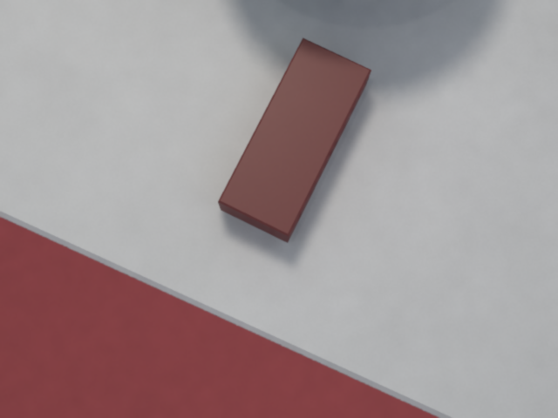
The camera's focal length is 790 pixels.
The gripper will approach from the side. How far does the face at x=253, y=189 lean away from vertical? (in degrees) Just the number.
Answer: 90
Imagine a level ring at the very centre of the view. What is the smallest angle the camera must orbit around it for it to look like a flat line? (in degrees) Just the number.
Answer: 80
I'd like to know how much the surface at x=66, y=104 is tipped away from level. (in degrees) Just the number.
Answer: 0
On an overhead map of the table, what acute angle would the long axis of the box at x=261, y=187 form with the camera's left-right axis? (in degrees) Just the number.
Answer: 64
